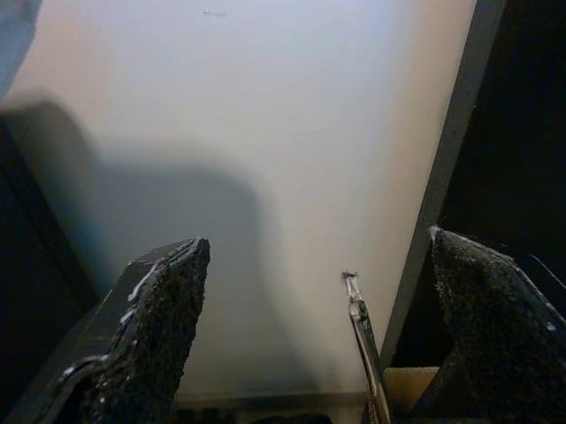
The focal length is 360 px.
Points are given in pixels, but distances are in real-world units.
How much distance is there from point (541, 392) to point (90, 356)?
0.258 feet

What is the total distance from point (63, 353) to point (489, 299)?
0.084 metres

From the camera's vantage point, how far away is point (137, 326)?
0.065 metres

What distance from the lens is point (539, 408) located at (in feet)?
0.211

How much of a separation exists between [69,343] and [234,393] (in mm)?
891

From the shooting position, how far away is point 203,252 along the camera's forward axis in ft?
0.346

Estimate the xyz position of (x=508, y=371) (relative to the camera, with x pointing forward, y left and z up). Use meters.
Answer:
(0.072, -0.046, -0.031)

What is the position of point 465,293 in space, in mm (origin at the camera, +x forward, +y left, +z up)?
(88, -45, -19)

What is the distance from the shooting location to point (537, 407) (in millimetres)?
65

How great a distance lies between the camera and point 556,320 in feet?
0.207

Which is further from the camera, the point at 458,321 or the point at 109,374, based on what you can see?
the point at 458,321

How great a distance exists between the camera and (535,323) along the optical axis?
65 mm

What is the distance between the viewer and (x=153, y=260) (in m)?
0.084

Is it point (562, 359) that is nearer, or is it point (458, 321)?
point (562, 359)

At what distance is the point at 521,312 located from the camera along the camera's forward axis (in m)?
0.069

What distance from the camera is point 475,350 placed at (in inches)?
3.28

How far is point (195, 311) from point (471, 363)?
0.071m

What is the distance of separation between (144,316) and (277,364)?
0.789 meters

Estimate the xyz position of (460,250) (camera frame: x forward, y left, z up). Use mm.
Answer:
(91, -46, -9)

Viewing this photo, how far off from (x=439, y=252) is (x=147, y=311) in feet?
0.261

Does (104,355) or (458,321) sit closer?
(104,355)
